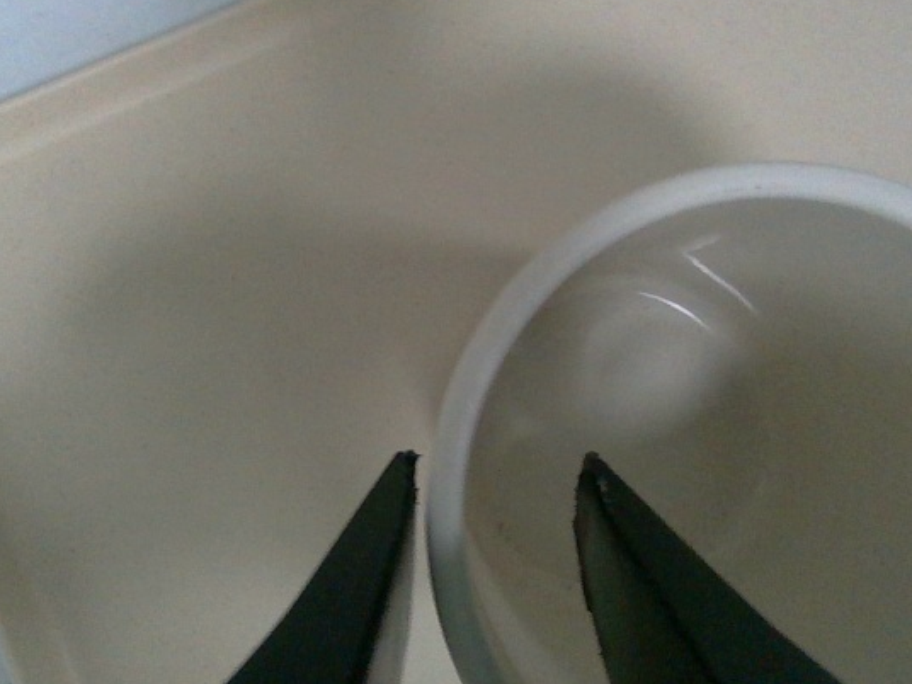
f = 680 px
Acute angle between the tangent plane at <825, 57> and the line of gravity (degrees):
88
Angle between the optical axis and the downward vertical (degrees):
4
